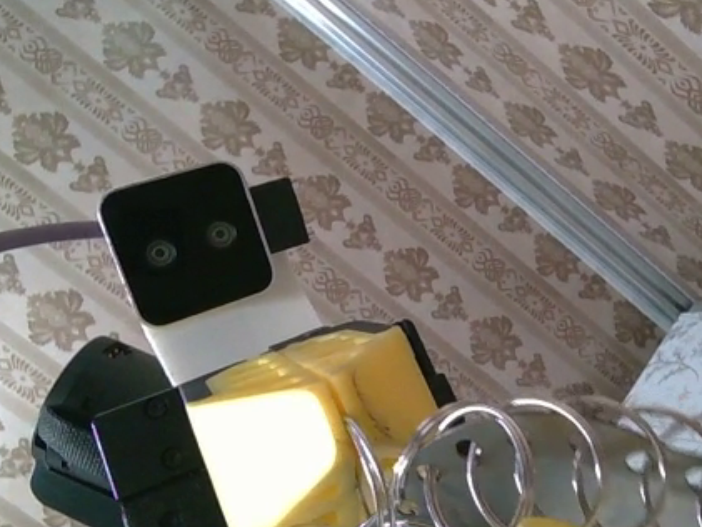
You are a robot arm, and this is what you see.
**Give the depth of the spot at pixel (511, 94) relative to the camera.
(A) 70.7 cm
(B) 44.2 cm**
A

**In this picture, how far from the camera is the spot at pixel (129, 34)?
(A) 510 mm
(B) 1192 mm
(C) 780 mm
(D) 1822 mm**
C

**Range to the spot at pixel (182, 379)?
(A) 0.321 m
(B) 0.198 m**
B

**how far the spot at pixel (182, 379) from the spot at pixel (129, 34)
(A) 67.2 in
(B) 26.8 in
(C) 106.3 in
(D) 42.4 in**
B

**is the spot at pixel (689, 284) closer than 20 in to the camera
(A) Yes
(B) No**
B

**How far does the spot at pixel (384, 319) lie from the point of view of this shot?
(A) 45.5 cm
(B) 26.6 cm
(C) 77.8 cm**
C

